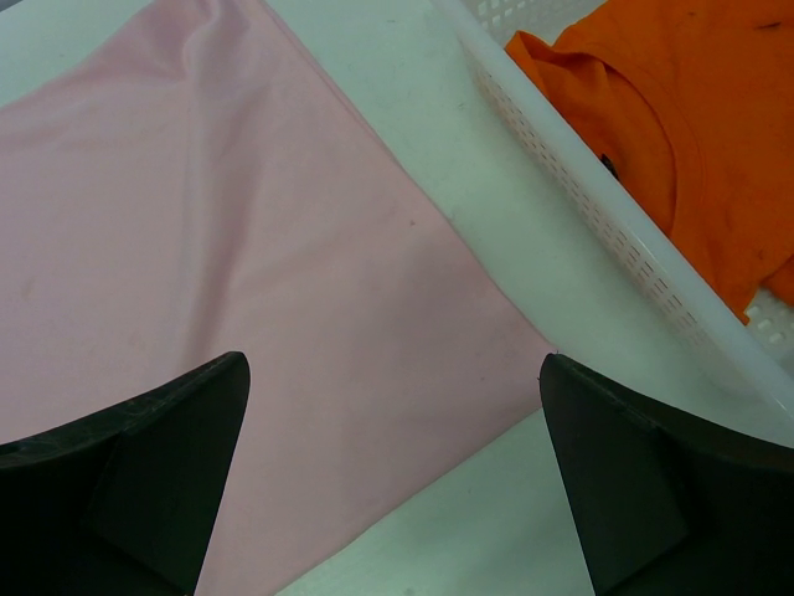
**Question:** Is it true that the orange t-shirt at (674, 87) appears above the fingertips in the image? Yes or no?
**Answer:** Yes.

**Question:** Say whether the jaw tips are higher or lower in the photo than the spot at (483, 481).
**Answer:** Higher.

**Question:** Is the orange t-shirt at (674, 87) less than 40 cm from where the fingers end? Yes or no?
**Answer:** Yes.

